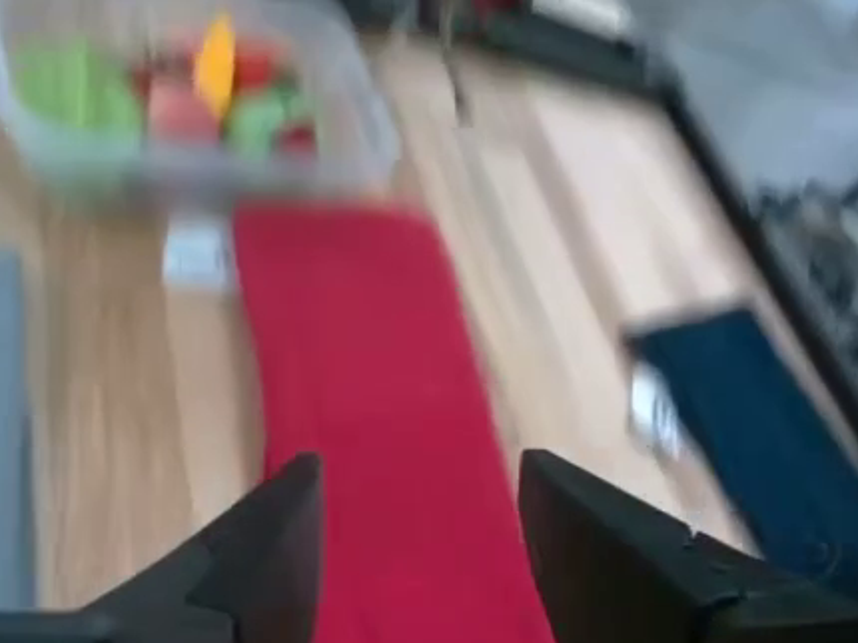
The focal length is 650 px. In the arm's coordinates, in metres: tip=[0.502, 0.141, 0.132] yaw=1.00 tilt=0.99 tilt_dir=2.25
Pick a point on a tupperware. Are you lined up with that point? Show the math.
Tupperware: at (190, 90)
Spot straight below the gripper: (207, 618)
Offset right in the image: about -0.046 m
Offset up in the image: about 0.199 m
Image right, in the arm's axes = (cos(yaw), sin(yaw)) = (cos(1.00), sin(1.00)) = (0.540, 0.841)
Image up, in the arm's axes = (-sin(yaw), cos(yaw)) = (-0.841, 0.540)
Move = offset right * image right + offset up * image up = -0.046 * (0.540, 0.841) + 0.199 * (-0.841, 0.540) = (-0.192, 0.069) m
Goal = tip + move = (0.502, 0.141) + (-0.192, 0.069) = (0.310, 0.210) m
Length of the move = sqrt((-0.192)^2 + 0.069^2) = 0.204 m
Lined up (within 0.02 m)? 0.204 >= 0.02, so no
